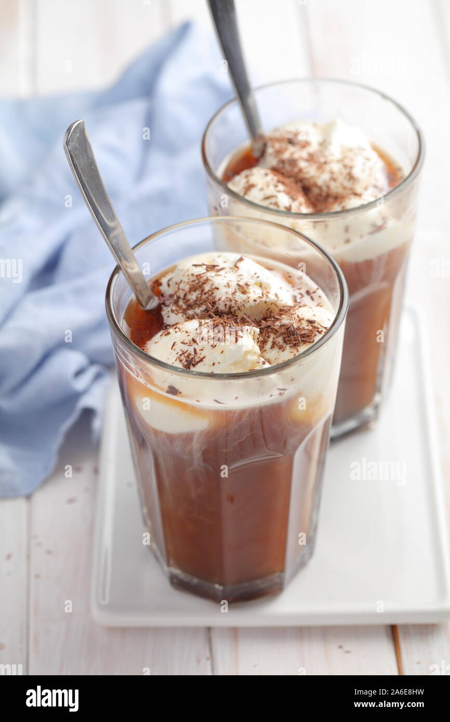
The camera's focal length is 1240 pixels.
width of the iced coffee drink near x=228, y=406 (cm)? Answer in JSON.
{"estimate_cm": 7.8}
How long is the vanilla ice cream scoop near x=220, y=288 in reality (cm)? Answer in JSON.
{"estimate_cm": 4.9}
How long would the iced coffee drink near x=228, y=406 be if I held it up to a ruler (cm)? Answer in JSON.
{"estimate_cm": 14.4}
